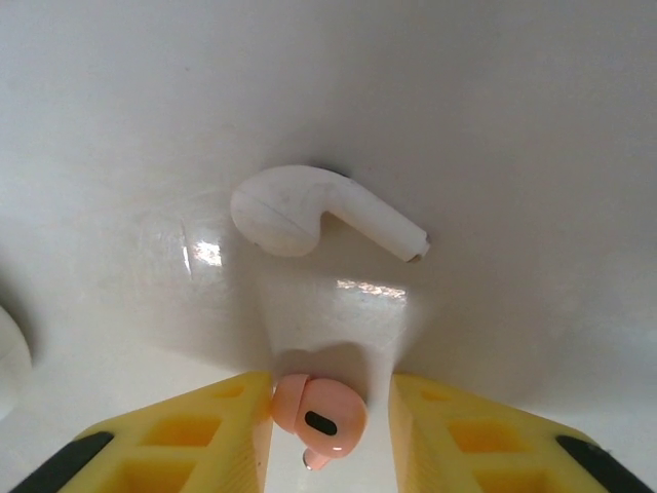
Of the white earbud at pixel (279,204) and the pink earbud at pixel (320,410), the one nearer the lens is the white earbud.
